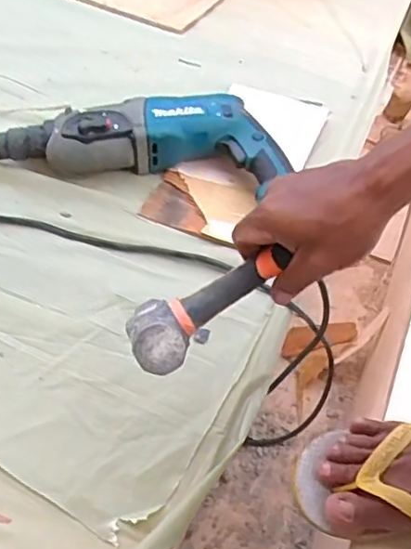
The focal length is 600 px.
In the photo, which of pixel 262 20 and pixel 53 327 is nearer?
pixel 53 327

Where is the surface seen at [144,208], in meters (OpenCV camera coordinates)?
(-0.081, -0.086, 0.784)

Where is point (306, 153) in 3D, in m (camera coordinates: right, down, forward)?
(0.164, -0.196, 0.993)

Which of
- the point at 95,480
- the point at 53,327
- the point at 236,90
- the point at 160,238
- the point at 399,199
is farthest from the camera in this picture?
the point at 236,90

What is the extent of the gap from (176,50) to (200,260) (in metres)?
0.482

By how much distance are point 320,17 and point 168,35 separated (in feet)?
1.093

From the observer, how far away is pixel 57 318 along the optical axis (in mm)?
661

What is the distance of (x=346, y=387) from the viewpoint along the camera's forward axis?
94.3cm

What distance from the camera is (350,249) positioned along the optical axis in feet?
1.420

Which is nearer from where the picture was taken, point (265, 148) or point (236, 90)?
point (265, 148)

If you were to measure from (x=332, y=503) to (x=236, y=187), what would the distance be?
1.397 ft

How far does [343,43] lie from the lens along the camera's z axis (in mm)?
1146

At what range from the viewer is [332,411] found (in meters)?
0.920

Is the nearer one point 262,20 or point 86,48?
point 86,48

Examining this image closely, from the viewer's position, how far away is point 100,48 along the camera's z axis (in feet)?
3.337

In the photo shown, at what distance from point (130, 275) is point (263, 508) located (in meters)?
0.367

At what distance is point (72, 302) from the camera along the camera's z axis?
67.6 cm

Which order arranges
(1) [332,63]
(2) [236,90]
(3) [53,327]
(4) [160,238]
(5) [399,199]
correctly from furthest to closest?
(1) [332,63] → (2) [236,90] → (4) [160,238] → (3) [53,327] → (5) [399,199]

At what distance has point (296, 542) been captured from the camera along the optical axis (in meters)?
0.778

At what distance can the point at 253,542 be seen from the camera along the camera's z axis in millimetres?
778

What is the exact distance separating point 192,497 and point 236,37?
81.0 centimetres

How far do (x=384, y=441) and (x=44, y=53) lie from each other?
2.636 ft

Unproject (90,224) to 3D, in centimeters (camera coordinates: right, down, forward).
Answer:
(-14.5, -6.3, 75.0)
